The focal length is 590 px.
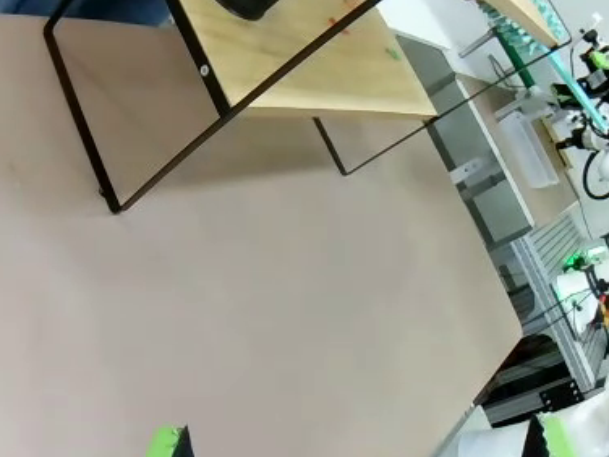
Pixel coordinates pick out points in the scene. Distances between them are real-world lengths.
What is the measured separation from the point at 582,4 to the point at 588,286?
2.593 meters

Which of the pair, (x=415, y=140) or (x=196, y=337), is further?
(x=415, y=140)

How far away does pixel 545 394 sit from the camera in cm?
198.4

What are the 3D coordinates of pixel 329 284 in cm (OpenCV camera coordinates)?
(2.9, 6.5, 67.9)

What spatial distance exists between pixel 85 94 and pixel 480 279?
0.760 metres

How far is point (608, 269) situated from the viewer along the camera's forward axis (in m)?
1.947

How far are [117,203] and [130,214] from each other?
0.065ft

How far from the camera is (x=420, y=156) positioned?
106.1 cm

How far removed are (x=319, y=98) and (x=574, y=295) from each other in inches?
70.06

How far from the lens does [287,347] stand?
57.7 cm

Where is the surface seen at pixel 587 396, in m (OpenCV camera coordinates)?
(1.033, 0.594, 1.903)

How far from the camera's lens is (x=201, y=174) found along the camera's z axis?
59.6 cm

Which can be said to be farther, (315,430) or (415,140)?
(415,140)

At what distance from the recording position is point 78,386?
0.392m

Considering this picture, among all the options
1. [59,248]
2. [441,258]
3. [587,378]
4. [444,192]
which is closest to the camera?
[59,248]

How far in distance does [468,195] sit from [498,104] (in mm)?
448

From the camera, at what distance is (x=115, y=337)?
17.10 inches

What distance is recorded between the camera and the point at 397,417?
0.662 meters

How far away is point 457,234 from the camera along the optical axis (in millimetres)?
1042

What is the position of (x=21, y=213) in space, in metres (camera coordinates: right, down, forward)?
(-0.218, -0.015, 0.418)

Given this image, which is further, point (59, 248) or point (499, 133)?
point (499, 133)

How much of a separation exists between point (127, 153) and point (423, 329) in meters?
0.474

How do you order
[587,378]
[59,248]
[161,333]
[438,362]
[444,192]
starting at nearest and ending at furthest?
[59,248], [161,333], [438,362], [444,192], [587,378]
